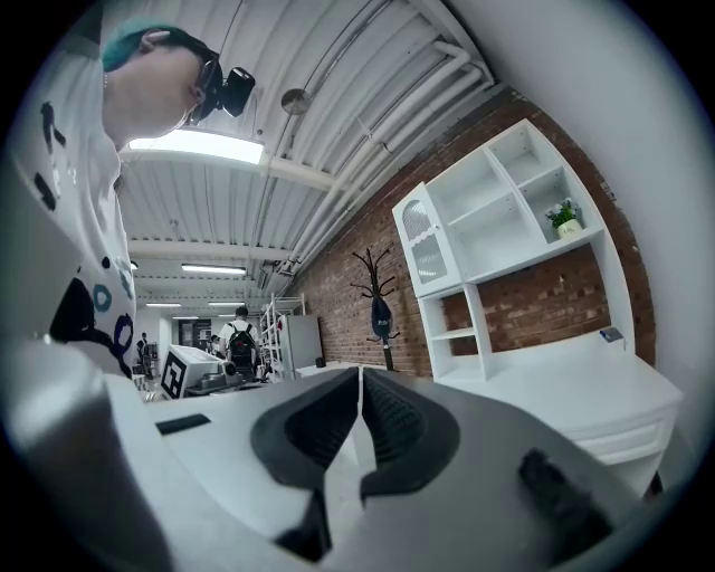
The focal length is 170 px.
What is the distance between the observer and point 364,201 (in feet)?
6.31

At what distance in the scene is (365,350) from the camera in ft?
6.04

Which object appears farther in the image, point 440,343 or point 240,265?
point 240,265

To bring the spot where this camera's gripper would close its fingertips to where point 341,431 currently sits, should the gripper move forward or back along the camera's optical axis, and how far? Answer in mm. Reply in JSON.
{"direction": "back", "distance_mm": 29}

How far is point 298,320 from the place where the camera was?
259.4 cm

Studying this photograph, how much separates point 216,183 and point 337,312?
2.33 m

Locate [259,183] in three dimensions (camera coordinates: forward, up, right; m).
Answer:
(1.725, 1.235, -1.240)

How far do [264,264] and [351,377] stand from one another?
4.40 m

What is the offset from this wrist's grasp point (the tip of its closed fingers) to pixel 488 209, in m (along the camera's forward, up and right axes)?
(0.590, 0.431, 0.664)

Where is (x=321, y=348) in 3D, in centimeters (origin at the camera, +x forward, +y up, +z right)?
(265.1, -107.2, -64.3)

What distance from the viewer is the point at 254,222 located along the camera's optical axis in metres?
2.30

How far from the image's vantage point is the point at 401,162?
142.7cm

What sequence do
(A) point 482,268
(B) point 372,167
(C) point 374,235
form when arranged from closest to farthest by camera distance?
1. (A) point 482,268
2. (B) point 372,167
3. (C) point 374,235

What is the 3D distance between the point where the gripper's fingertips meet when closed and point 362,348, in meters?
1.92

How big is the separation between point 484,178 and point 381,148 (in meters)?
0.92

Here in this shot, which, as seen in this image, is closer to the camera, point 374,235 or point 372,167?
point 372,167

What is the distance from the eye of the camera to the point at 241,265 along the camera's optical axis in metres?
3.47

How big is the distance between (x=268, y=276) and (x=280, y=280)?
0.37 metres

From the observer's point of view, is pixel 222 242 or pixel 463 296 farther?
pixel 222 242

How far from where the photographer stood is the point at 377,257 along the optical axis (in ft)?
5.73

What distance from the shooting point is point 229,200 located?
1803 millimetres

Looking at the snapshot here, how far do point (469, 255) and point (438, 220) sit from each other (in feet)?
1.04

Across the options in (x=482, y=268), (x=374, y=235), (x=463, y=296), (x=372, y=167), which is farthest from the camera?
(x=374, y=235)

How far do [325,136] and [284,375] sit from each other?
3385 mm

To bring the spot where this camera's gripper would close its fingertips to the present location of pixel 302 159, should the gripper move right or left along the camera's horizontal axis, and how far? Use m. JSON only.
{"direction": "left", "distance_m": 0.630}

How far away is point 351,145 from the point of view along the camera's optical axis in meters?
1.50

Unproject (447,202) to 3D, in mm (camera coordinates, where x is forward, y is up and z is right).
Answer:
(1054, 575, 622)
